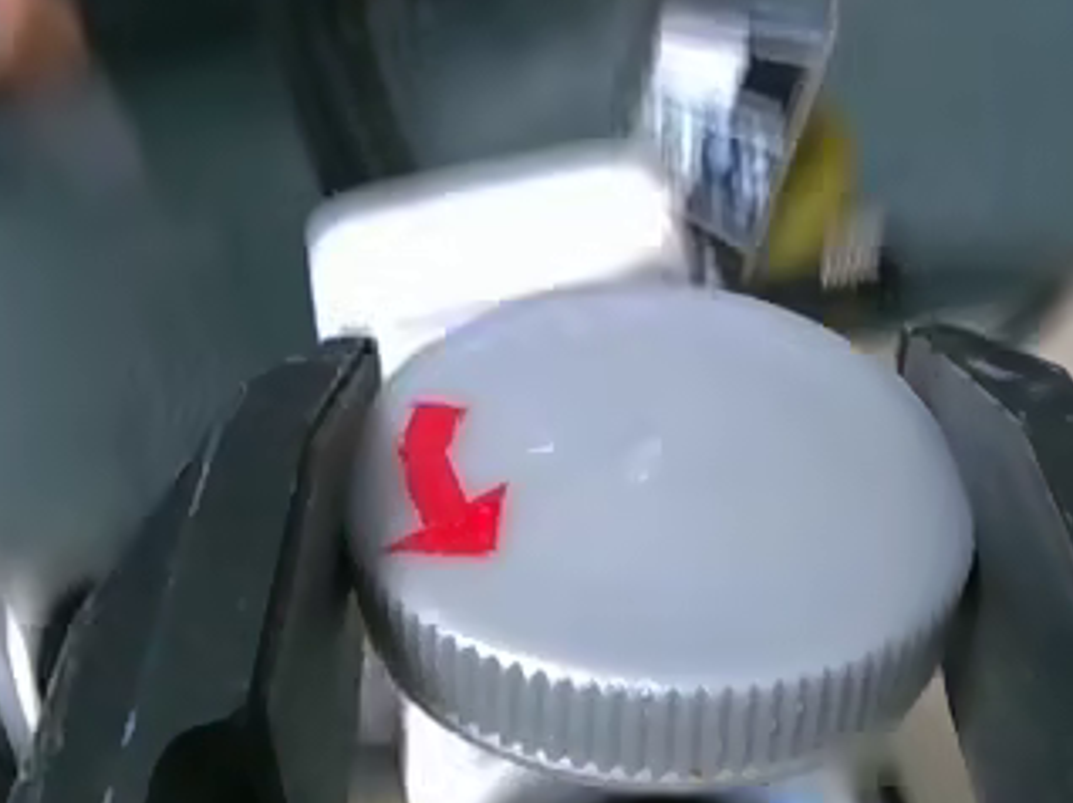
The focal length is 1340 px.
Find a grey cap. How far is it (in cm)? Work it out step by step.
Pixel: (663, 528)
Endpoints: (352, 538), (970, 538)
Apparent span = 970 - 352 = 618 px
True span: about 5.0 cm
Distance = focal length * true span / apparent span = 1340 * 5.0 / 618 = 10.8 cm
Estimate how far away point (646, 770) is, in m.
0.10
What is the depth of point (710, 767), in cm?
9.4
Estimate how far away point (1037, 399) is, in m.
0.11
